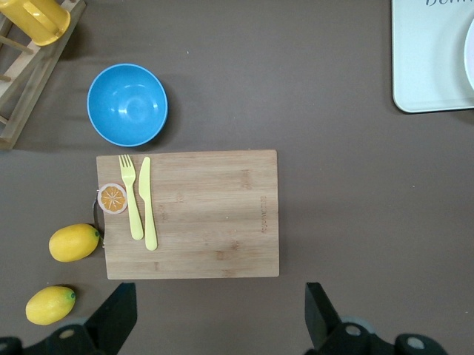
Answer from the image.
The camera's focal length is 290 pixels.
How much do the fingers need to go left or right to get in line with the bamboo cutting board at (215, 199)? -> 3.5 centimetres left
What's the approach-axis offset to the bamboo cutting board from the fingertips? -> 36.4 centimetres
